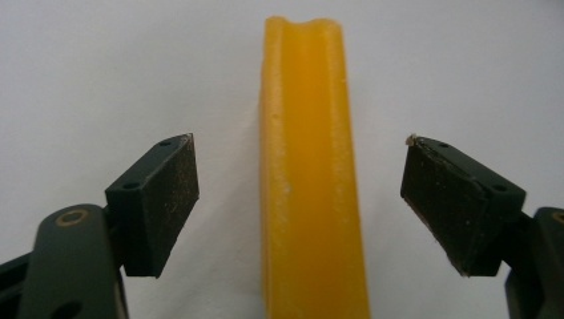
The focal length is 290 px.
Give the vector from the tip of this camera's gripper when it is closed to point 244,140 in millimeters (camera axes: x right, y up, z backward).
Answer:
(-26, 6, -54)

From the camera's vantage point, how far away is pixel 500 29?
196mm

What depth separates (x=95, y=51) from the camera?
165 mm

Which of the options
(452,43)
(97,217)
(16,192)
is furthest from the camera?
(452,43)

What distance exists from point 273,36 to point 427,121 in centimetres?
11.9

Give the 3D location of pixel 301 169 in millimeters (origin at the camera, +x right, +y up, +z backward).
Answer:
(6, -3, -90)

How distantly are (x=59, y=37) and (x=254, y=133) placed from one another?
126 mm

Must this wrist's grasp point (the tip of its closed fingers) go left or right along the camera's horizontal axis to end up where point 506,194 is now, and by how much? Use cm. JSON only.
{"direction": "right", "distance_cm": 4.9}

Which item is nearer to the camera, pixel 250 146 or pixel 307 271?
pixel 307 271

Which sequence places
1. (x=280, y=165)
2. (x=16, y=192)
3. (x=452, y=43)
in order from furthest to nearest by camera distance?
(x=452, y=43), (x=16, y=192), (x=280, y=165)

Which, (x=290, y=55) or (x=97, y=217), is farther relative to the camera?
(x=290, y=55)

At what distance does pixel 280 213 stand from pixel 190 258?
0.08 metres

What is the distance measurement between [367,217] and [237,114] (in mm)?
92

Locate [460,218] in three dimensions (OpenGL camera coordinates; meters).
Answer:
(0.049, -0.016, -0.079)

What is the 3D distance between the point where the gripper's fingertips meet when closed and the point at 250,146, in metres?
0.06

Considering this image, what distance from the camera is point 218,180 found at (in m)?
0.15

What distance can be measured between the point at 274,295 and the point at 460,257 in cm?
5.3

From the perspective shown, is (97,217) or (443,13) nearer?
(97,217)

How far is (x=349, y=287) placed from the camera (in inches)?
3.27

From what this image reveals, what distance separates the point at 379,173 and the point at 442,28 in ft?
0.37

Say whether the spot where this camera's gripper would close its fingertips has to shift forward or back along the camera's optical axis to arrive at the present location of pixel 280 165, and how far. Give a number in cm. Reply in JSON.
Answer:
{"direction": "back", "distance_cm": 1.8}

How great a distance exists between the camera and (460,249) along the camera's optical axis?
0.259 ft

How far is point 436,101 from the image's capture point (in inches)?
7.04

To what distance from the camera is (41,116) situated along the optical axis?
0.15 metres

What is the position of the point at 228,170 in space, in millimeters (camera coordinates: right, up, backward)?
(-29, -6, -157)

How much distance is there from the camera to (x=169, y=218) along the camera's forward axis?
0.279 feet

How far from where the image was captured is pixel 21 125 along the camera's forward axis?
0.497 feet
